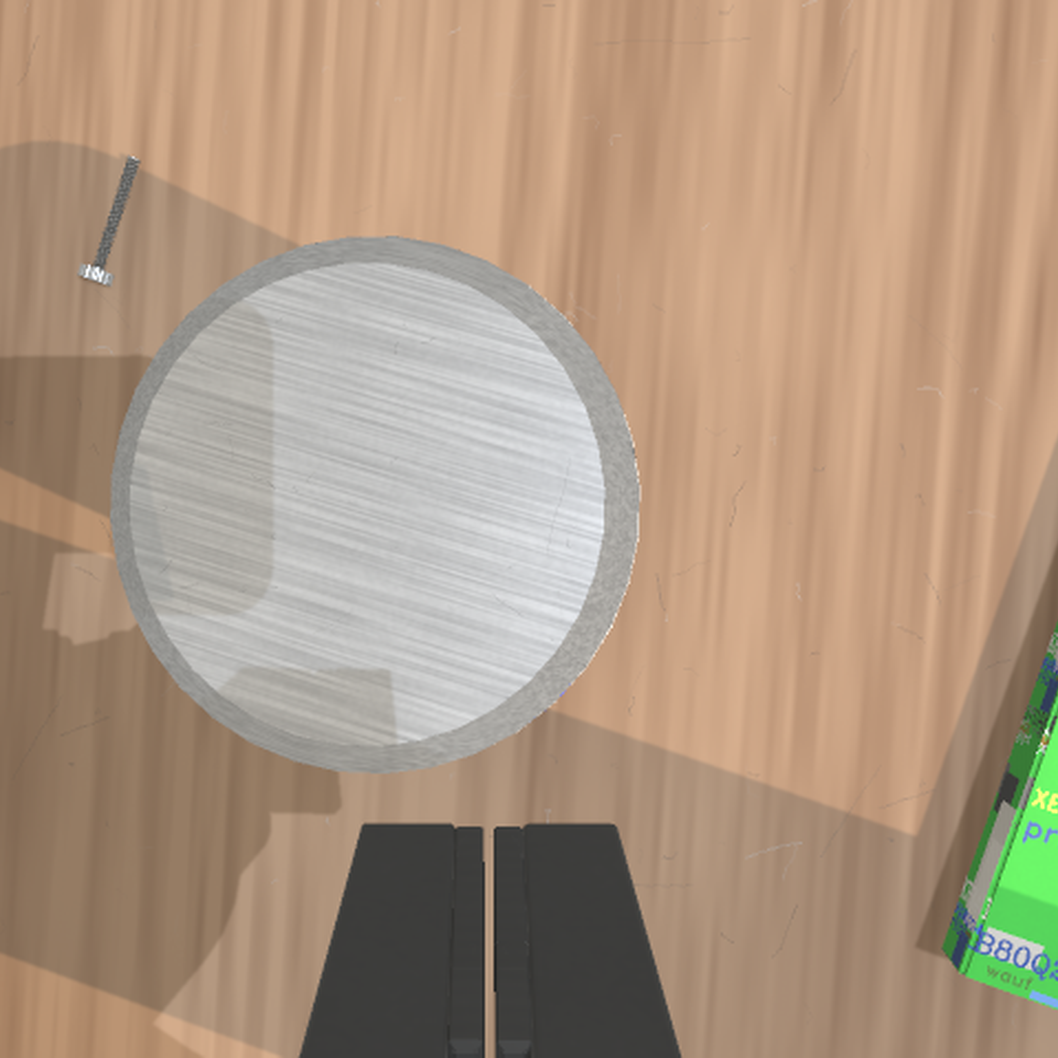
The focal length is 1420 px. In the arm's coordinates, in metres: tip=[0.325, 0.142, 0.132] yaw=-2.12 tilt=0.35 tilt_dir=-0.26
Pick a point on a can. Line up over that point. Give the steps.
Can: at (375, 503)
Going straight down, the gripper lands at: (586, 653)
Gap right in the picture ≈ -0.021 m
Gap up in the picture ≈ 0.029 m
Picture right, in the arm's axes = (cos(yaw), sin(yaw)) = (cos(-2.12), sin(-2.12)) = (-0.522, -0.853)
Picture up, in the arm's axes = (-sin(yaw), cos(yaw)) = (0.853, -0.522)
Move = gap right · picture right + gap up · picture up = -0.021 · (-0.522, -0.853) + 0.029 · (0.853, -0.522) = (0.036, 0.003) m
New position = tip + move = (0.325, 0.142) + (0.036, 0.003) = (0.361, 0.145) m
Distance to move = √(0.036² + 0.003²) = 0.036 m
Lined up before the move (within 0.02 m)? 0.036 ≥ 0.02, so no
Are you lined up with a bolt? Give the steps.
Bolt: at (111, 228)
Going straight down, the gripper lands at: (586, 653)
Gap right in the picture ≈ -0.100 m
Gap up in the picture ≈ 0.088 m
Picture right, in the arm's axes = (cos(yaw), sin(yaw)) = (cos(-2.12), sin(-2.12)) = (-0.522, -0.853)
Picture up, in the arm's axes = (-sin(yaw), cos(yaw)) = (0.853, -0.522)
Move = gap right · picture right + gap up · picture up = -0.100 · (-0.522, -0.853) + 0.088 · (0.853, -0.522) = (0.127, 0.039) m
New position = tip + move = (0.325, 0.142) + (0.127, 0.039) = (0.452, 0.181) m
Distance to move = √(0.127² + 0.039²) = 0.133 m
Lined up (within 0.02 m)? 0.133 ≥ 0.02, so no
